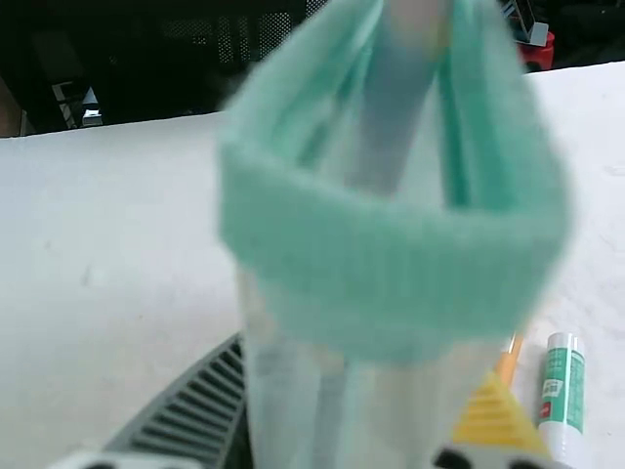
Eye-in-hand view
the orange pencil at (x=508, y=354) depth:
10.3 inches
closer to viewer the glue stick at (x=564, y=391) vs the spot at (x=571, y=176):
the glue stick at (x=564, y=391)
camera depth of the spot at (x=86, y=124):
25.1 inches
the spot at (x=145, y=320)-the spot at (x=543, y=84) closer to camera:
the spot at (x=145, y=320)
